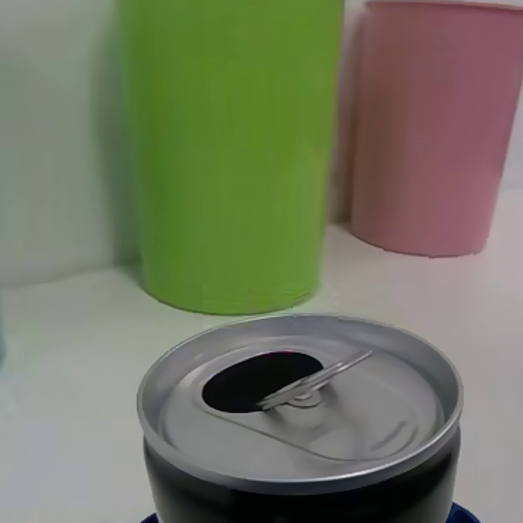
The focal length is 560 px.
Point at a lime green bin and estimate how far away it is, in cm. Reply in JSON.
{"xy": [231, 100], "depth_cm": 34.4}
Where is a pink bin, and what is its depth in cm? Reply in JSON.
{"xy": [436, 105], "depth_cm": 49.2}
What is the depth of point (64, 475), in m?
0.259
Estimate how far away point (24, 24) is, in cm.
37.7
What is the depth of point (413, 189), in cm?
52.9
